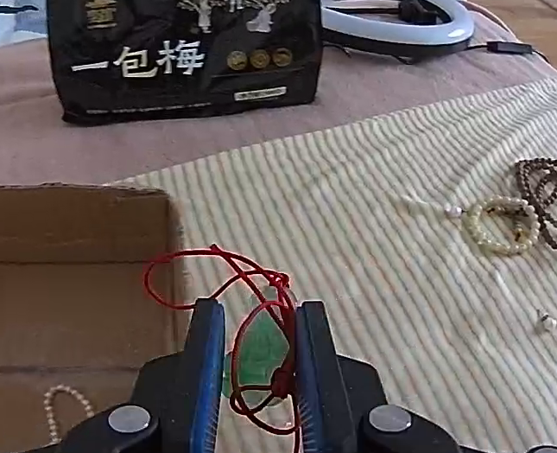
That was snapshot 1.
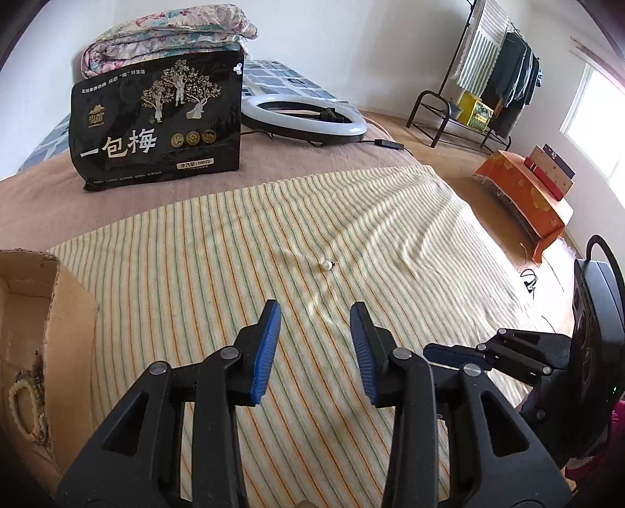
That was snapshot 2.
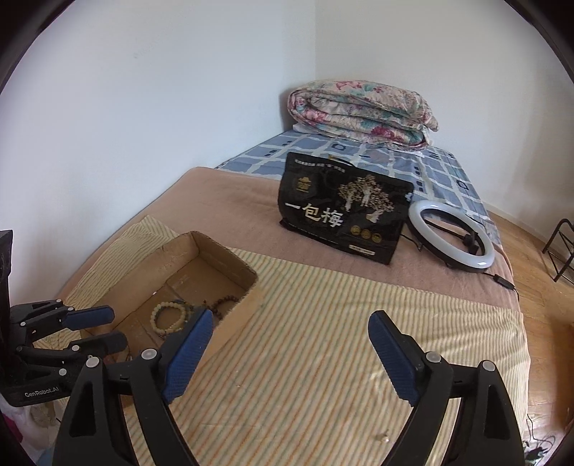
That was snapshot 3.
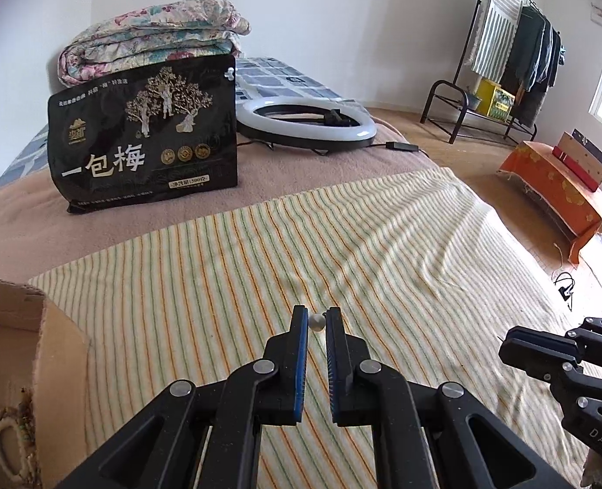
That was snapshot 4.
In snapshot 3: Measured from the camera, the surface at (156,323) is 27.9 cm away.
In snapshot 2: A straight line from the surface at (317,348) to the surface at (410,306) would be 9.8 cm long.
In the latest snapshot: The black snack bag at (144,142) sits 23.6 cm from the camera.
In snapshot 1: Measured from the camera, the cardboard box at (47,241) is 31.0 cm away.
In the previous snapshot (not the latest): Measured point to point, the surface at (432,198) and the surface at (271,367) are 66.2 cm apart.
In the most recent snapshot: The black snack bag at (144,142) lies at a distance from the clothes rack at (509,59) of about 235.3 cm.
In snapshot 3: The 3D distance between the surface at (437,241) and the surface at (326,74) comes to 139.5 cm.
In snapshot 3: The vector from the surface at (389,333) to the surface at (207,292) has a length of 29.0 cm.
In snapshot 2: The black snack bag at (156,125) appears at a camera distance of 20.9 cm.
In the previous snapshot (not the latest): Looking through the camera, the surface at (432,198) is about 58.5 cm away.
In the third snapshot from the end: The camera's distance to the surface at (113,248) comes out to 17.2 cm.
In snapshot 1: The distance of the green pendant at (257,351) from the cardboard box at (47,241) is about 23.1 cm.
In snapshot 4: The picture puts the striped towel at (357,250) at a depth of 24.5 cm.
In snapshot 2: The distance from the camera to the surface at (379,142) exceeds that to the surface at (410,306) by 22.0 cm.
